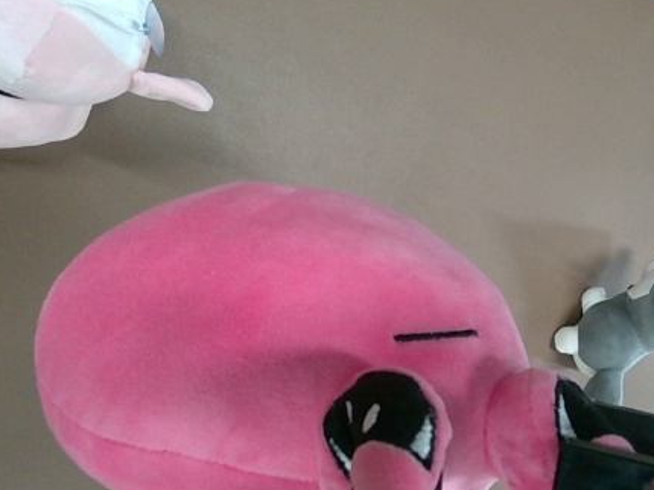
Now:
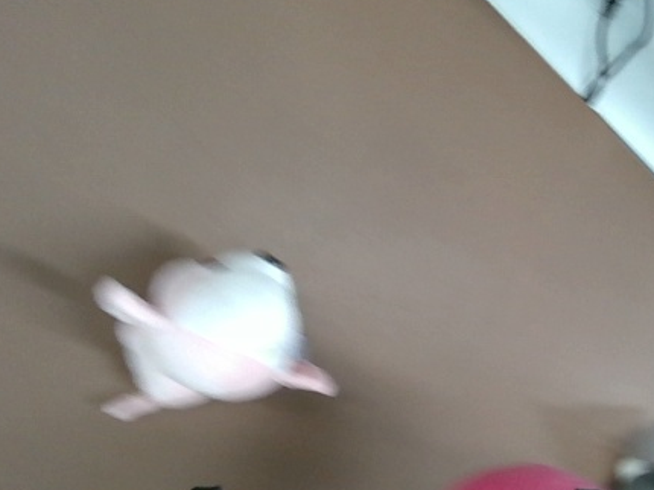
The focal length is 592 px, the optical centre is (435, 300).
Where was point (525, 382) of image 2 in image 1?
[479, 186]
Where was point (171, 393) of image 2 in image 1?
out of view
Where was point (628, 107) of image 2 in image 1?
out of view
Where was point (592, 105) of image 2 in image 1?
out of view
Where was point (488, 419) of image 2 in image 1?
[436, 226]
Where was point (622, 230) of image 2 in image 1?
[595, 10]
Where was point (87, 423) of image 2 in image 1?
out of view
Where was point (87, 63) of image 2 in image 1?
out of view
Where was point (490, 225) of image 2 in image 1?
out of view
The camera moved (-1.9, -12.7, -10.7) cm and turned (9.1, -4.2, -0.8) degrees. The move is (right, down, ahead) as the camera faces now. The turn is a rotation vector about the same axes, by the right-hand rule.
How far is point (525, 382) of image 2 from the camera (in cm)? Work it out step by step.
Same point in image 1: (479, 186)
Lens distortion: small
With the camera's turn undone = (479, 186) rotated by (-9.1, 4.2, 0.8) degrees = (523, 282)
Parallax in y = 282 - 382 = -100 px
Pixels from centre = 282 - 300 = -18 px
Depth = (focal length * move down - pixels from centre * move ahead) / parallax = (592 * (-12.7) - (-18) * (-10.7)) / (-100) = (-7518.4 - 192.6) / (-100) = -7711 / (-100) = 77.1 cm
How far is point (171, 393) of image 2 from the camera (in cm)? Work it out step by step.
Same point in image 1: out of view, so can't triangulate
Depth ≈ 46.8 cm
